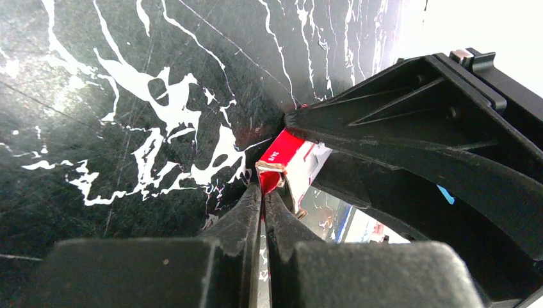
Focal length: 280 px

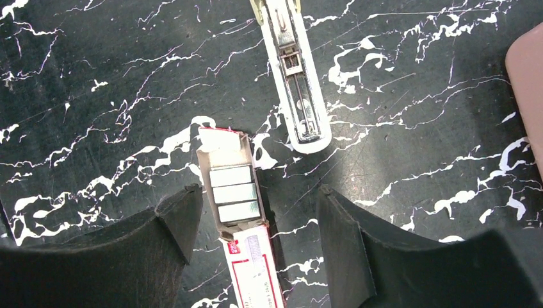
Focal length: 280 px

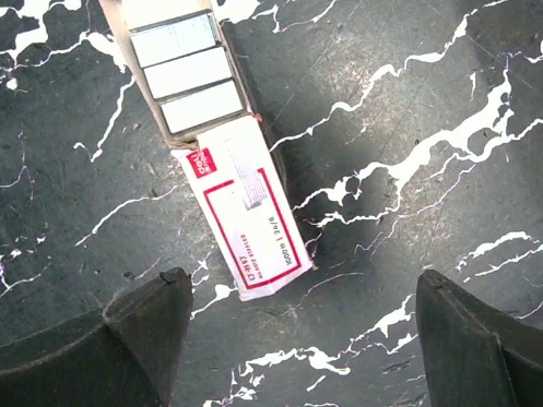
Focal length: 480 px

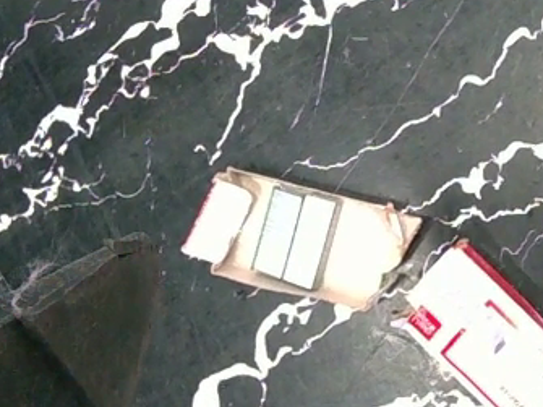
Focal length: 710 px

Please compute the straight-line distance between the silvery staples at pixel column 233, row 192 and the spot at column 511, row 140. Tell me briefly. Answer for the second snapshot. Roughly 19.8 cm in a straight line.
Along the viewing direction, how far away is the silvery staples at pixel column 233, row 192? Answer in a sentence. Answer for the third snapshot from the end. That's 21.3 cm.
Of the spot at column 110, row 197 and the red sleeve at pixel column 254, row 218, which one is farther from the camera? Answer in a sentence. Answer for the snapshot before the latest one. It's the spot at column 110, row 197.
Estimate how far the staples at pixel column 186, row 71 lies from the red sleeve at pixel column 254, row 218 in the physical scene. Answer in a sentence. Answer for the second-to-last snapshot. That's roughly 6.6 cm.
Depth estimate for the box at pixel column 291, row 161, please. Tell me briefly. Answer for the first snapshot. Looks like 13.6 cm.
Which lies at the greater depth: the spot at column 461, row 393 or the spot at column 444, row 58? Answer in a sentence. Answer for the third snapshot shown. The spot at column 444, row 58 is farther.
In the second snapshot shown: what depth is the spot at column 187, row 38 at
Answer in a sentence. It's about 21.7 cm away.
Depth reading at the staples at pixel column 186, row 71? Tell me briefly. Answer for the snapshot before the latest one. Maybe 19.6 cm.
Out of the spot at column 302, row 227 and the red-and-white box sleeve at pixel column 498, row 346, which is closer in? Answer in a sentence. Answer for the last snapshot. It looks like the red-and-white box sleeve at pixel column 498, row 346 is nearer.
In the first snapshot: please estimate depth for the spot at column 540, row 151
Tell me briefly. Looks like 8.7 cm.
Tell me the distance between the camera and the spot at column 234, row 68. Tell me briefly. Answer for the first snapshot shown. Depth: 11.4 cm.
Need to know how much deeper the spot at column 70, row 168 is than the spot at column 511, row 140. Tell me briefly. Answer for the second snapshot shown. By about 5.1 cm.
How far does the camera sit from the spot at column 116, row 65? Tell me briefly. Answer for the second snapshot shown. 22.7 cm.
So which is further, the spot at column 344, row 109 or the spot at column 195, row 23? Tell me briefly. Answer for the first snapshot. The spot at column 344, row 109.
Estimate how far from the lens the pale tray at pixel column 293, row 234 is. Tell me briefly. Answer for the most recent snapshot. About 26.7 cm from the camera.
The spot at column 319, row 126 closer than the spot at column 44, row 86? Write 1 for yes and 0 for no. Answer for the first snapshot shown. 0
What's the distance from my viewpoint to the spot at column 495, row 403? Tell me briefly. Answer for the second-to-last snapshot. 7.5 cm, roughly.
